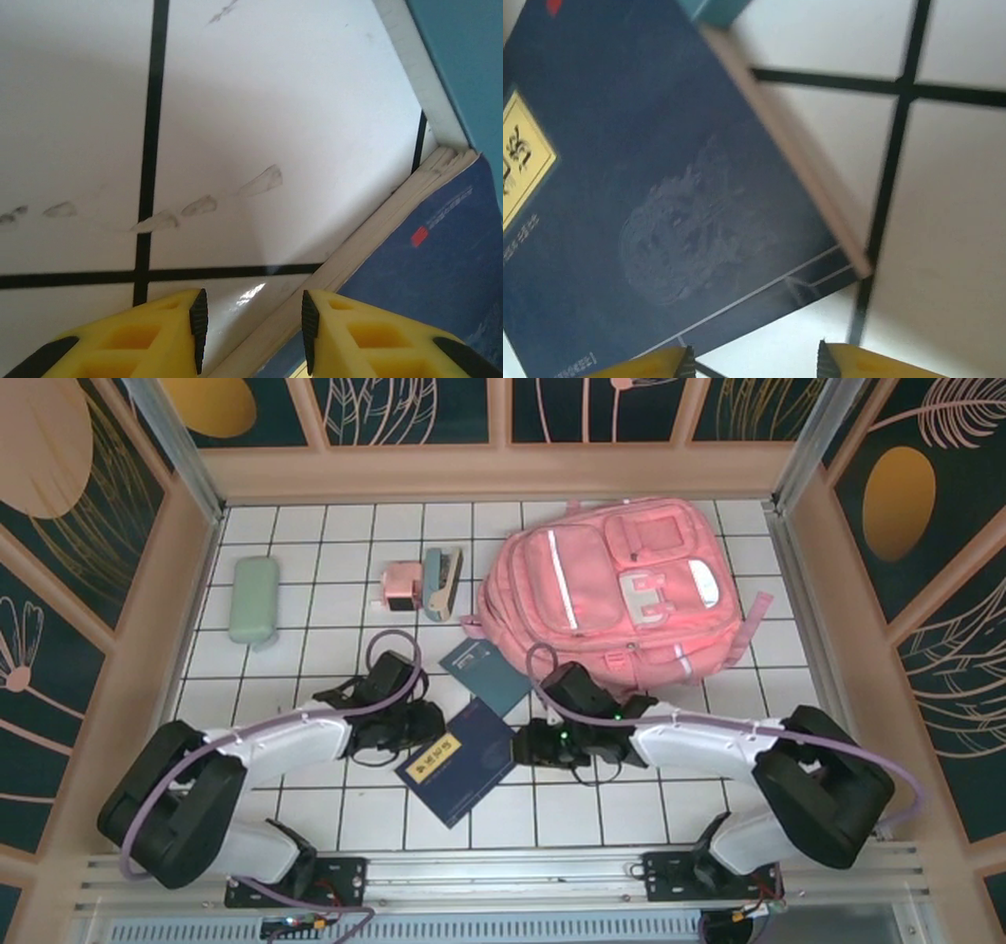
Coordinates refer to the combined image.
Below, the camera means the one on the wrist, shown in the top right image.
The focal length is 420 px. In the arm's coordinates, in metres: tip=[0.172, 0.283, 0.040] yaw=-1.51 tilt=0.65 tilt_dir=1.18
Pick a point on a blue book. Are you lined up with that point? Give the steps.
Blue book: at (643, 165)
Spot straight below the gripper: (814, 317)
Gap right in the image ≈ -0.056 m
Gap up in the image ≈ 0.041 m
Image right, in the arm's axes = (cos(yaw), sin(yaw)) = (cos(-1.51), sin(-1.51)) = (0.061, -0.998)
Image up, in the arm's axes = (-sin(yaw), cos(yaw)) = (0.998, 0.061)
Move = gap right · image right + gap up · image up = -0.056 · (0.061, -0.998) + 0.041 · (0.998, 0.061) = (0.038, 0.058) m
Goal = tip + move = (0.172, 0.283) + (0.038, 0.058) = (0.210, 0.341) m
Distance to move = √(0.038² + 0.058²) = 0.069 m
Lined up (within 0.02 m)? 0.069 ≥ 0.02, so no
